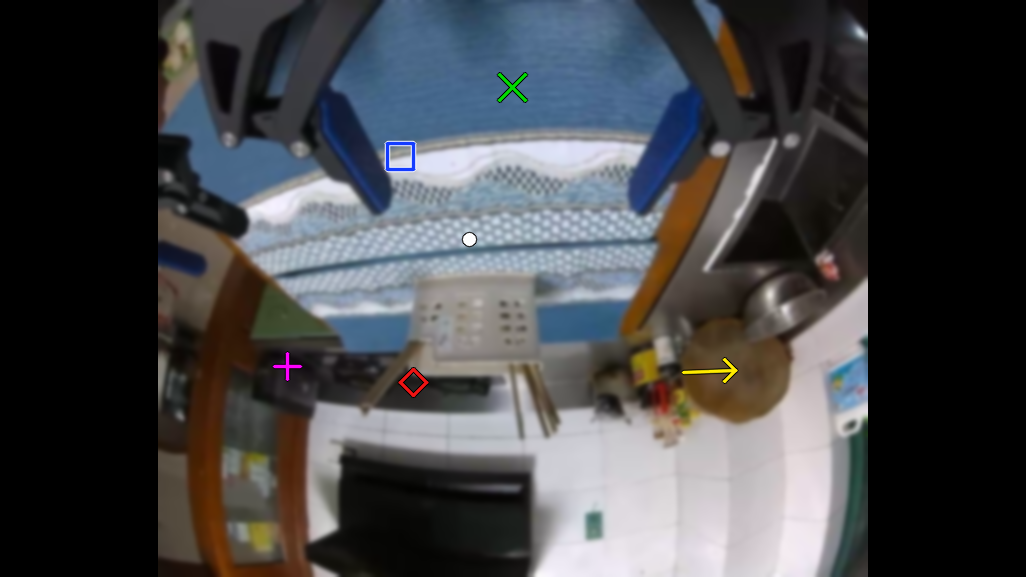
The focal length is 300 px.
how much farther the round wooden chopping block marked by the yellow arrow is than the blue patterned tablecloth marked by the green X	15.3 in
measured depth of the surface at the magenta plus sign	37.3 in
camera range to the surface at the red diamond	46.6 in
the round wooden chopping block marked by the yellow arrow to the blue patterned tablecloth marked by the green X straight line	31.9 in
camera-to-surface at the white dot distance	15.2 in
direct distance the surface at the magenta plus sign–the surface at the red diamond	22.8 in
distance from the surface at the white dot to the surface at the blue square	5.9 in
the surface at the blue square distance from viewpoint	10.6 in
